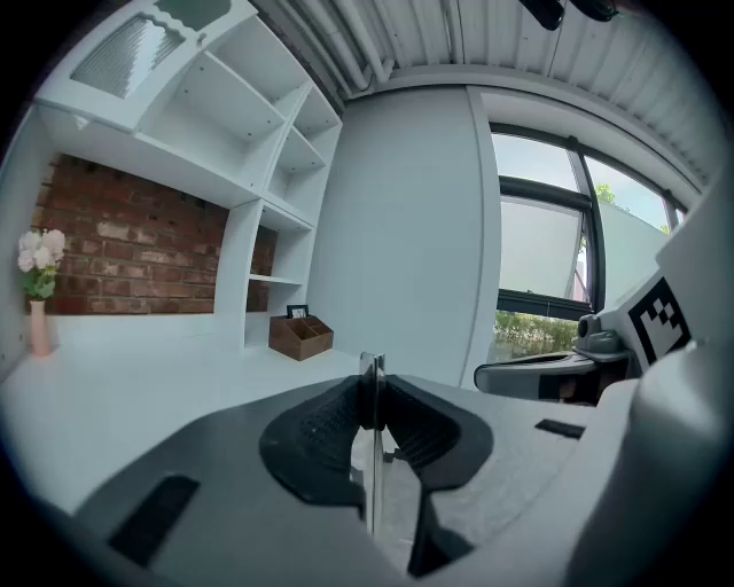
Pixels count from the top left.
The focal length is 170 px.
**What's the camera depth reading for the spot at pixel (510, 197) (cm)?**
91.9 centimeters

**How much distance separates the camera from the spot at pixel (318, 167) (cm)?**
73.0 centimeters

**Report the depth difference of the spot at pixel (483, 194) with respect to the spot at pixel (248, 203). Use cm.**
27.1 centimeters

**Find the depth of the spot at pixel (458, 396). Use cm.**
6.6 centimeters

